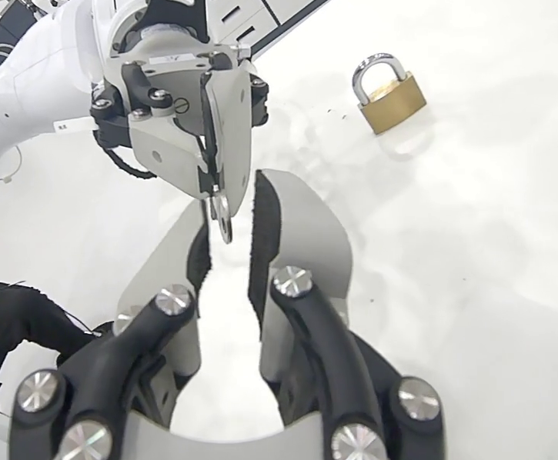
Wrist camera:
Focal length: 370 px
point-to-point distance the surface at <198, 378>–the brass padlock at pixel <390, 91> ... 27 centimetres
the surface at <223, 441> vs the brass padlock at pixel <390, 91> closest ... the surface at <223, 441>
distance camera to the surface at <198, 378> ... 29 centimetres
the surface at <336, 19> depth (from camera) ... 47 centimetres
